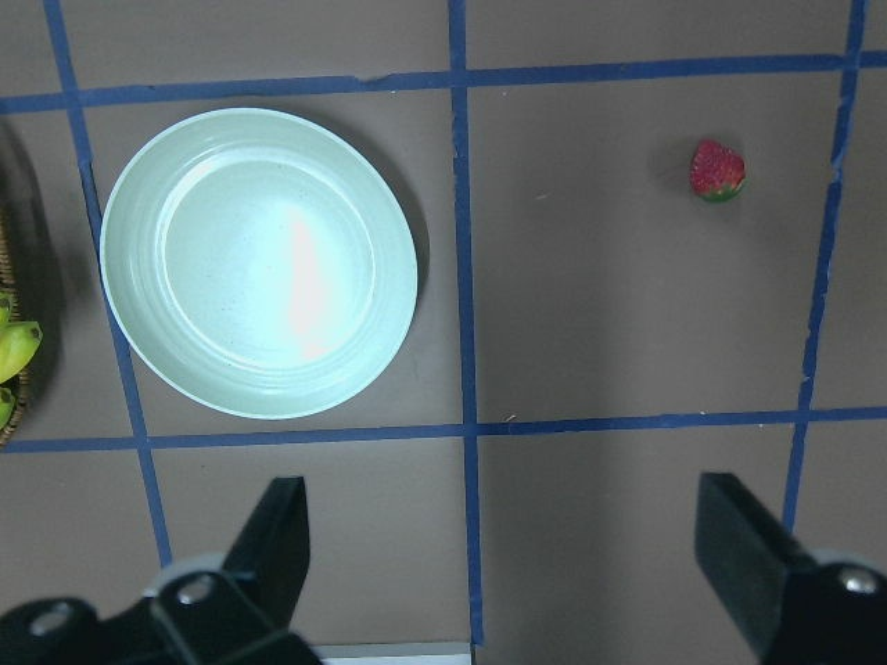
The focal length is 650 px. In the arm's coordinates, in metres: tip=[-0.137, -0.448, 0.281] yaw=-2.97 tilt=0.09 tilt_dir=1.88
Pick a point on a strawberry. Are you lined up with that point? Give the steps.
Strawberry: at (718, 166)
Going straight down, the gripper lands at: (475, 265)
Offset right in the picture ≈ 0.147 m
Offset up in the picture ≈ 0.061 m
Picture right, in the arm's axes = (cos(yaw), sin(yaw)) = (cos(-2.97), sin(-2.97)) = (-0.985, -0.171)
Picture up, in the arm's axes = (-sin(yaw), cos(yaw)) = (0.171, -0.985)
Move = offset right × picture right + offset up × picture up = 0.147 × (-0.985, -0.171) + 0.061 × (0.171, -0.985) = (-0.134, -0.085) m
New position = tip + move = (-0.137, -0.448) + (-0.134, -0.085) = (-0.271, -0.533) m
Length of the move = √((-0.134)² + (-0.085)²) = 0.159 m
Lined up (within 0.02 m)? 0.159 ≥ 0.02, so no
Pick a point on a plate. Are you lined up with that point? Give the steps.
Plate: at (257, 252)
Going straight down, the gripper lands at: (475, 265)
Offset right in the picture ≈ -0.142 m
Offset up in the picture ≈ 0.012 m
Picture right, in the arm's axes = (cos(yaw), sin(yaw)) = (cos(-2.97), sin(-2.97)) = (-0.985, -0.171)
Picture up, in the arm's axes = (-sin(yaw), cos(yaw)) = (0.171, -0.985)
Move = offset right × picture right + offset up × picture up = -0.142 × (-0.985, -0.171) + 0.012 × (0.171, -0.985) = (0.142, 0.012) m
New position = tip + move = (-0.137, -0.448) + (0.142, 0.012) = (0.005, -0.436) m
Length of the move = √(0.142² + 0.012²) = 0.143 m
Lined up (within 0.02 m)? 0.143 ≥ 0.02, so no
